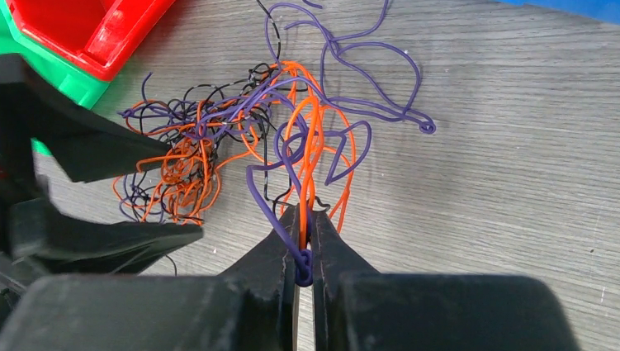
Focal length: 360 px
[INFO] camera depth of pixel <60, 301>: 3.3 cm
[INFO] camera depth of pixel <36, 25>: 27.0 cm
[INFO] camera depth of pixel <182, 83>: 30.0 cm
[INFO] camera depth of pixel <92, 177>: 25.0 cm
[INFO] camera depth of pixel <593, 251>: 17.4 cm
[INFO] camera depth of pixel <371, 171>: 22.7 cm
